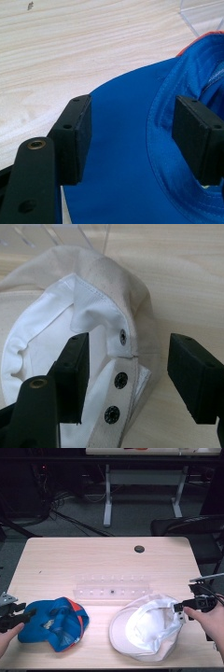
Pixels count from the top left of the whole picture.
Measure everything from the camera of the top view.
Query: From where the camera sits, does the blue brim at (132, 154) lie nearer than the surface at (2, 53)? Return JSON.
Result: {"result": true}
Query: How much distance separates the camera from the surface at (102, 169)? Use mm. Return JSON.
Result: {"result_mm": 158}
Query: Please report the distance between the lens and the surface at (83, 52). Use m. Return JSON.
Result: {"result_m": 0.218}
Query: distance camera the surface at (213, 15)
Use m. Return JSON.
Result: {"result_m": 0.251}
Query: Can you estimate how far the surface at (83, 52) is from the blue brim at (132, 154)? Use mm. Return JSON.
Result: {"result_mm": 122}
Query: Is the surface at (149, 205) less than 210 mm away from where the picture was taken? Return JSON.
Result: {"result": true}
